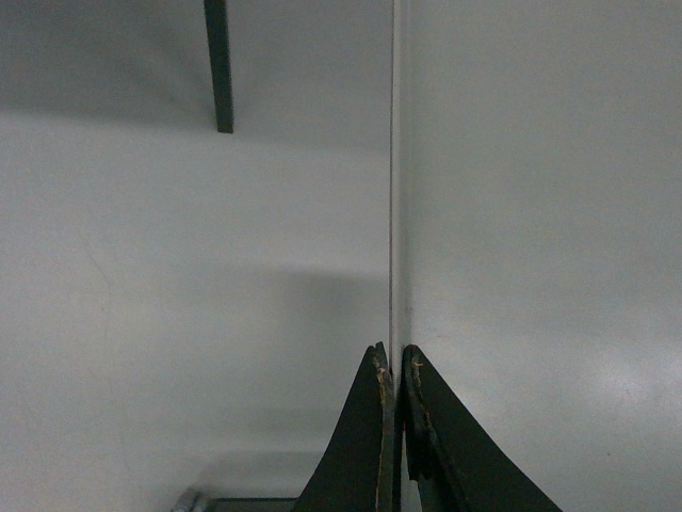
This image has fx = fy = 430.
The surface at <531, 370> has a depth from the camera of 45.1 cm.
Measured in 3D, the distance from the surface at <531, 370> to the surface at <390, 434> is 42.8 cm.
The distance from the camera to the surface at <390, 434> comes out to 7.2 cm.
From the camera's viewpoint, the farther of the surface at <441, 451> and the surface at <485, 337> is the surface at <485, 337>.
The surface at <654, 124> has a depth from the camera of 40.2 cm.
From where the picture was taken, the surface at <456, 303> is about 45.9 cm away.
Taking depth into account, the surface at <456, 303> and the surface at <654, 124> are 25.0 cm apart.
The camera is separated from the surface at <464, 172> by 47.9 cm.
